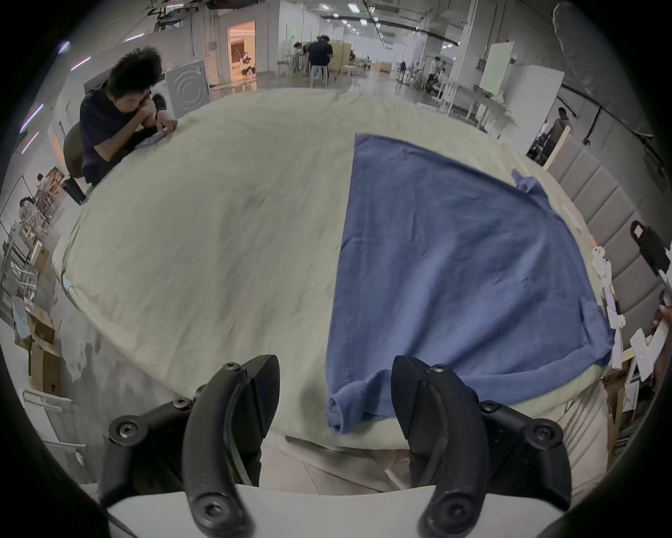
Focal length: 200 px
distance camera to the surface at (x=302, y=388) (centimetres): 13
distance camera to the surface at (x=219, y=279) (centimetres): 17
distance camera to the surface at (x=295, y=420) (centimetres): 12
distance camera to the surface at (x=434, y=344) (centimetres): 15
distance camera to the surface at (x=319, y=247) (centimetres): 20
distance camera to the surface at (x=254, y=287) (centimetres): 17
